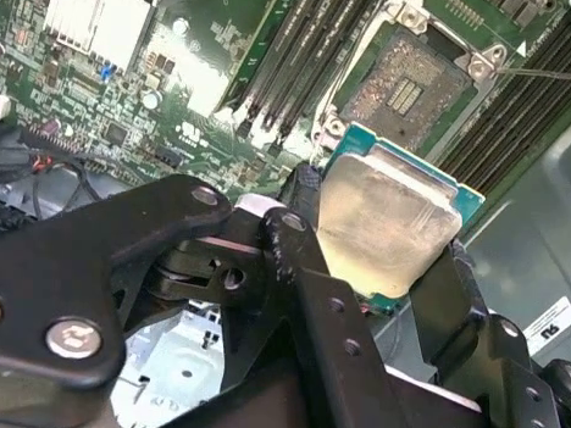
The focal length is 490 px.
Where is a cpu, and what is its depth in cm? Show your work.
Position in the image: (388, 217)
Opposite edges: (321, 185), (437, 256)
Span in the image = √((437 - 321)² + (256 - 185)²) = 136 px
True span ≈ 4.2 cm
Depth = focal length · true span / span in the image = 490 · 4.2 / 136 = 15.1 cm
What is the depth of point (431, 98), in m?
0.271
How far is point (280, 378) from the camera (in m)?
0.076
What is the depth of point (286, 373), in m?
0.077
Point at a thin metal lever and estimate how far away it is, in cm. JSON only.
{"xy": [549, 73], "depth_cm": 26.4}
